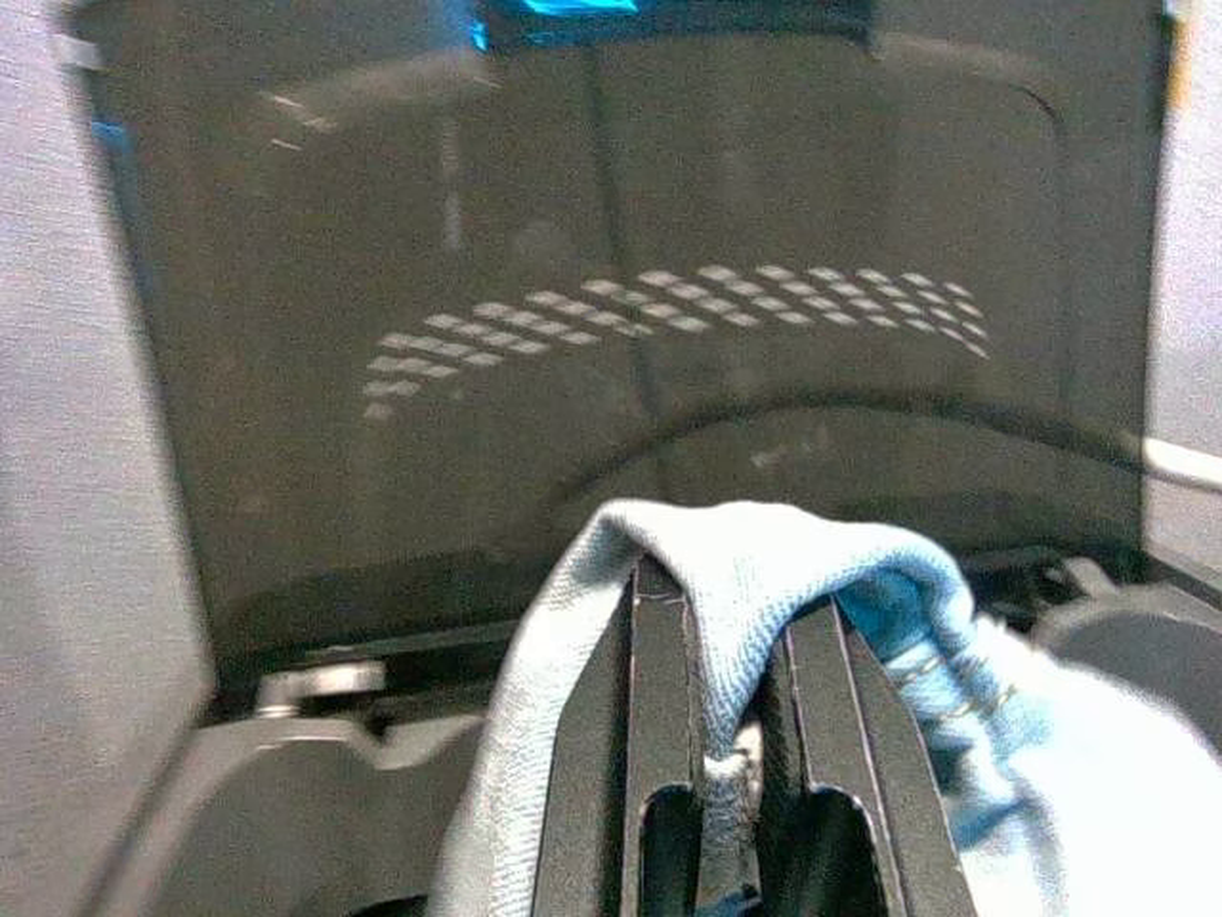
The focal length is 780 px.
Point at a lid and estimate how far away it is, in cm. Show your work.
Pixel: (493, 268)
Edges: (151, 336), (1144, 336)
Apparent size = 1144 - 151 = 993 px
Physical size: about 41.0 cm
Distance from the camera = focal length * physical size / apparent size = 780 * 41.0 / 993 = 32.2 cm
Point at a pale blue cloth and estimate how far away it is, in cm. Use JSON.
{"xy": [1079, 791], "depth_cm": 9.4}
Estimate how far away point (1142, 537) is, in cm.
36.4
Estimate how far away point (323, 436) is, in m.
0.306
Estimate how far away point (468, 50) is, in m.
0.270
